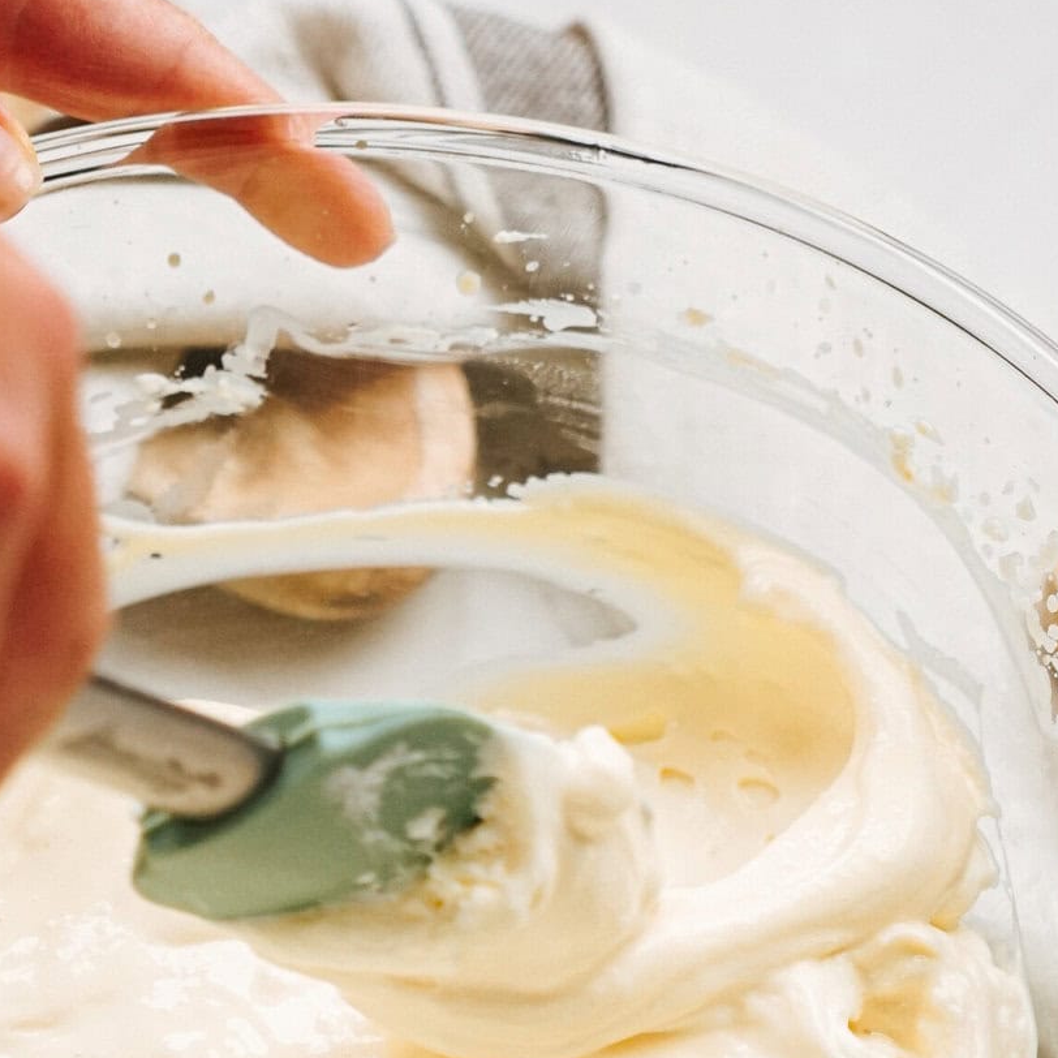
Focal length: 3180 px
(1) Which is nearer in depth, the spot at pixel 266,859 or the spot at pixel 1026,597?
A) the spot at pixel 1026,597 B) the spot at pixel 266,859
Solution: B
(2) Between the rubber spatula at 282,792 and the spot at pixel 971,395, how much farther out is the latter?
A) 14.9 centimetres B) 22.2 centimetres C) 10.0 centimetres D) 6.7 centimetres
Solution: C
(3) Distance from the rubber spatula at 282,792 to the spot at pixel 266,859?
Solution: 1.4 centimetres
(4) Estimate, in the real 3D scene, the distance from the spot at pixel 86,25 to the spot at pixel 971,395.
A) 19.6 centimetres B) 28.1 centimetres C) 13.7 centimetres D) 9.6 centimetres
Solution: A
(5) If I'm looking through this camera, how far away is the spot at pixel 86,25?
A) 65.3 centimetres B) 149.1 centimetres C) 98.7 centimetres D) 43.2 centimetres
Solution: A
